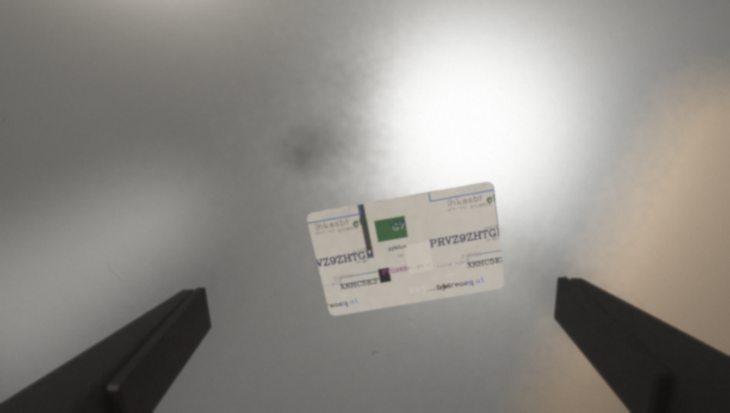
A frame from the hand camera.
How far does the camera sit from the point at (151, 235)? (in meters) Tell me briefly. The point at (151, 235) is at a depth of 0.191 meters.
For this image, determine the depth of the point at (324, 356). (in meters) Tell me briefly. The point at (324, 356) has a depth from the camera of 0.209 meters.
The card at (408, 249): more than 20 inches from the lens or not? no
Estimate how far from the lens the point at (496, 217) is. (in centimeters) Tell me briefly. The range from the camera to the point at (496, 217) is 18.7 centimeters.
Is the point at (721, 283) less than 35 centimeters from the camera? yes
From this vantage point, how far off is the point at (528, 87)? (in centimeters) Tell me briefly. From the viewpoint of this photo, the point at (528, 87) is 17.1 centimeters away.
